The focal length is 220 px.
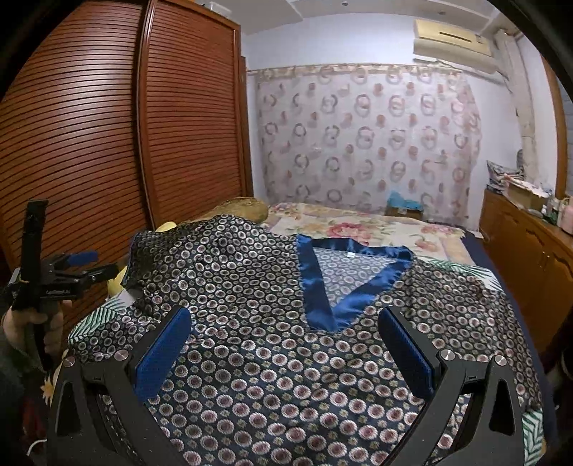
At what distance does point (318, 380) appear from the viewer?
202mm

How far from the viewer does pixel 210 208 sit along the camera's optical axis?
118.6 centimetres

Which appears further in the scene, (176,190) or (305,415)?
(176,190)

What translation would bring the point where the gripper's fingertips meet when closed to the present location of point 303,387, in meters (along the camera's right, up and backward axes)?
(0.018, -0.111, -0.067)

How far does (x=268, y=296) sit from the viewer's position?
0.337 meters

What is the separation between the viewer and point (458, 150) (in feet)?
4.614

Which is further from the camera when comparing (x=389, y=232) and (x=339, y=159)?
(x=339, y=159)

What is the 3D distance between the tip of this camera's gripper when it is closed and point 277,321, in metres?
0.172

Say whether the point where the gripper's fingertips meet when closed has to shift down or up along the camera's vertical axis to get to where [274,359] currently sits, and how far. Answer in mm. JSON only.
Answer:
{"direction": "down", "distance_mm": 94}

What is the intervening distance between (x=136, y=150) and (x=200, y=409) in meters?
0.962

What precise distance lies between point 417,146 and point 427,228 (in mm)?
944

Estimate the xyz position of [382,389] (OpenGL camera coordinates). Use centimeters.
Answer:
(10.0, -14.7, -17.7)

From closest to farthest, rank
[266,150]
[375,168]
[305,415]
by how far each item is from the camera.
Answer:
[305,415]
[375,168]
[266,150]

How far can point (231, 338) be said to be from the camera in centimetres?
26.1

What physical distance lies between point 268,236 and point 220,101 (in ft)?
3.475

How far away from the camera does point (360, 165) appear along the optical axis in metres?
1.917

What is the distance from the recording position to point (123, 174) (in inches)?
27.59

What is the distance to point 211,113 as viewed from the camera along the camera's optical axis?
3.405ft

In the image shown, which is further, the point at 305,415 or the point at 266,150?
the point at 266,150

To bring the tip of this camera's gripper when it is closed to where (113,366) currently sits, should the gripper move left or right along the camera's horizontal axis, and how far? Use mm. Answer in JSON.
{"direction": "left", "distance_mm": 64}

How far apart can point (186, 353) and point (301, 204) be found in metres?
1.482

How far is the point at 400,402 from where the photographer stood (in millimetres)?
157

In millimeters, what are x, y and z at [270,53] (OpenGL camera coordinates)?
(-161, 2073, -1762)

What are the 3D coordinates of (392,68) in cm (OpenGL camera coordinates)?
(98.1, 160.5, -137.5)

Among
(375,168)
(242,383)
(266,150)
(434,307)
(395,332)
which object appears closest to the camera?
(395,332)

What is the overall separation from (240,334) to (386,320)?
0.213 m

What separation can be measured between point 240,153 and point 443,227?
4.636 feet
